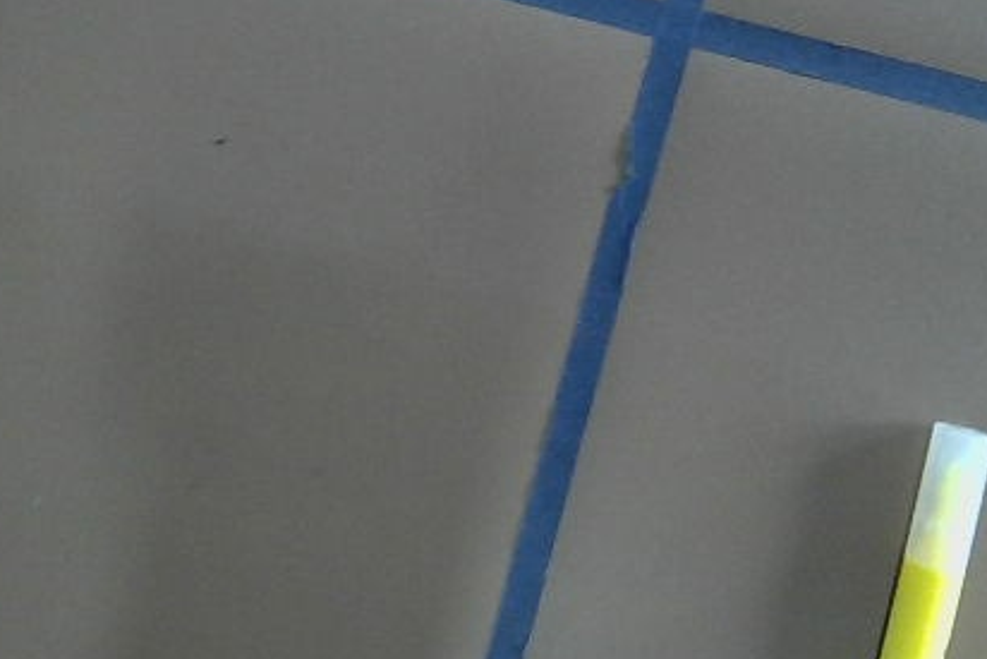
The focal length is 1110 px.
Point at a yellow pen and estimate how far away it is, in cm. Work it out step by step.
Location: (947, 511)
Endpoints: (884, 639), (945, 654)
Apparent span = sqrt((945 - 884)^2 + (654 - 639)^2) = 63 px
Real span ≈ 1.5 cm
Depth = focal length * real span / apparent span = 1110 * 1.5 / 63 = 26.4 cm
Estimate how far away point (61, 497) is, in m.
0.299
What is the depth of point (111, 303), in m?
0.298
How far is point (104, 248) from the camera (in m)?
0.298
